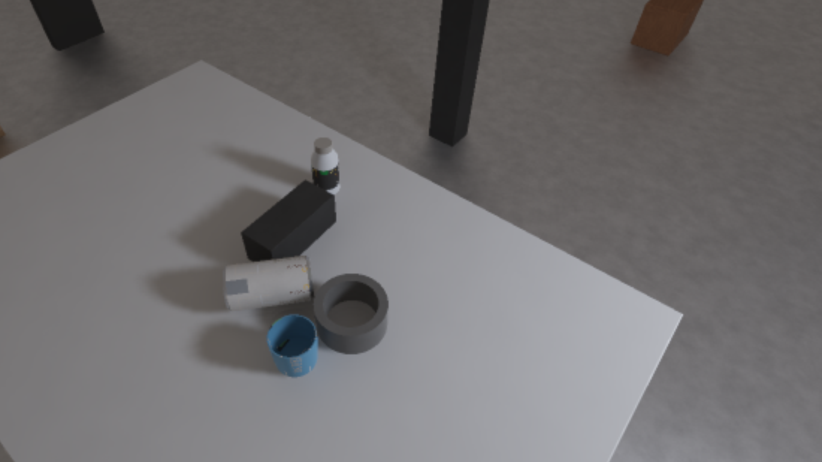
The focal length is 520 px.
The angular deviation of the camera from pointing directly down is 42°.
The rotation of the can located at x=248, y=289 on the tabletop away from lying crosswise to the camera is 13°.
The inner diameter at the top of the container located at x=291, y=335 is 6.0 centimetres.
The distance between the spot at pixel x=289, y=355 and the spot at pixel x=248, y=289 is 10.5 centimetres.
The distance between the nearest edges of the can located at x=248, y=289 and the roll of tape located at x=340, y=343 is 0.9 centimetres.
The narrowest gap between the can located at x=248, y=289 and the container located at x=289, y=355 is 4.3 centimetres.
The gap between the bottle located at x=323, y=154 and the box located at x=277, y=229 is 3.3 centimetres.
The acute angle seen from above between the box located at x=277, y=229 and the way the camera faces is 30°.
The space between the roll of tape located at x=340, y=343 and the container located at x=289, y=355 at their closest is 1.0 centimetres.
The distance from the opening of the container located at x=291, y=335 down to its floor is 4.9 centimetres.
